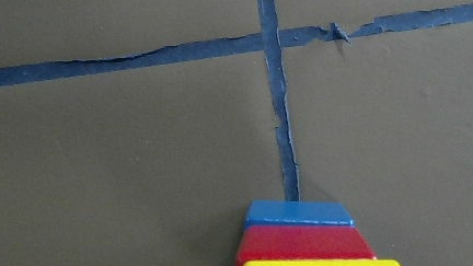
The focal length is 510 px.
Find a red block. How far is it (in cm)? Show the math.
Position in the image: (265, 242)
Opposite edges: (237, 253), (361, 235)
Apparent span = √((361 - 237)² + (253 - 235)²) = 125 px
Actual span ≈ 5.3 cm
Distance = focal length × actual span / apparent span = 510 × 5.3 / 125 = 21.6 cm
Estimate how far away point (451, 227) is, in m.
0.277
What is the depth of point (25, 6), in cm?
27.8
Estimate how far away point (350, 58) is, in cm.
28.2
